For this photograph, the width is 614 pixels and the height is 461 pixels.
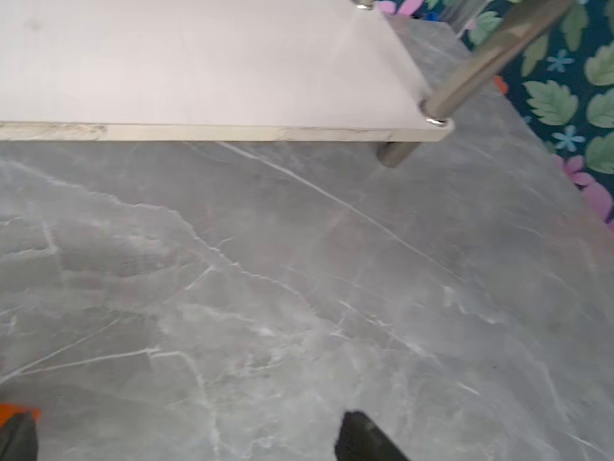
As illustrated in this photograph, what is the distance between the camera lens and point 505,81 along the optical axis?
0.738m

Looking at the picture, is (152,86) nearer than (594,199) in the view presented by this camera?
Yes

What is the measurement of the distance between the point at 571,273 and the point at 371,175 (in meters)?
0.234

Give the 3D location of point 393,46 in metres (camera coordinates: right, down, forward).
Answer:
(0.085, -0.183, 0.459)

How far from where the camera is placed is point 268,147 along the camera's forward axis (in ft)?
1.291

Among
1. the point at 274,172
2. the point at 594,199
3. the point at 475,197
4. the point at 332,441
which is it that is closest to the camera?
the point at 332,441

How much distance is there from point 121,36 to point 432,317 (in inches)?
13.29

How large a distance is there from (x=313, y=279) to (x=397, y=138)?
0.148 m

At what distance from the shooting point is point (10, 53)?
0.223 meters

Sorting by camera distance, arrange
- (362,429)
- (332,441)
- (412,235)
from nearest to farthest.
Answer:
(362,429), (332,441), (412,235)

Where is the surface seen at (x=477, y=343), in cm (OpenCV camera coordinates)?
(13.5, 8.8, 40.0)

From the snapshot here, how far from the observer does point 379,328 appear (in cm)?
35.4

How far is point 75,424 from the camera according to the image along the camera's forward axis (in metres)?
0.210

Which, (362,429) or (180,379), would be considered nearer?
(362,429)

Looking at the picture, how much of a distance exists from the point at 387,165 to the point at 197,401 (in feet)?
1.006

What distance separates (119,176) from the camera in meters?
0.296

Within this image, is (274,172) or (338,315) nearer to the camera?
(338,315)

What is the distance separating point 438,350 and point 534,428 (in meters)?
0.087

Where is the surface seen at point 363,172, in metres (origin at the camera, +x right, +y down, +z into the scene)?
(0.052, -0.056, 0.441)

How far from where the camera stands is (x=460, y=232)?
46.6cm

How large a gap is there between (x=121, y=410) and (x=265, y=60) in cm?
28.0

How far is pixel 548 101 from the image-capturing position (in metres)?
0.699

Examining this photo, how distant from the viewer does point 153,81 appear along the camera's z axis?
27.4 centimetres
